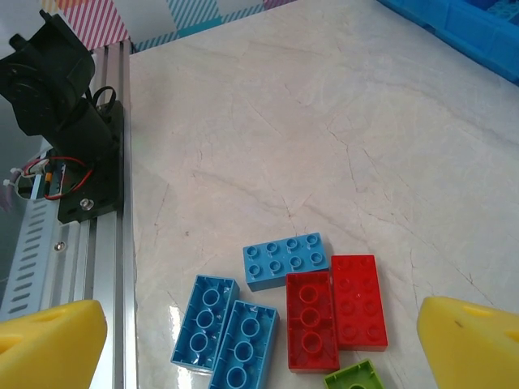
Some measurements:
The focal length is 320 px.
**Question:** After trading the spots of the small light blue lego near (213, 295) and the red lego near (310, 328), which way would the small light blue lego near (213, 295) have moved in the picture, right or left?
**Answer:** right

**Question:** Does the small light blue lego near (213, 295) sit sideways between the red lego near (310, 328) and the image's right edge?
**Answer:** no

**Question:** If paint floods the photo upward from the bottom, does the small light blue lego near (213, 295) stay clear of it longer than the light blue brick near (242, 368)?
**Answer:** yes

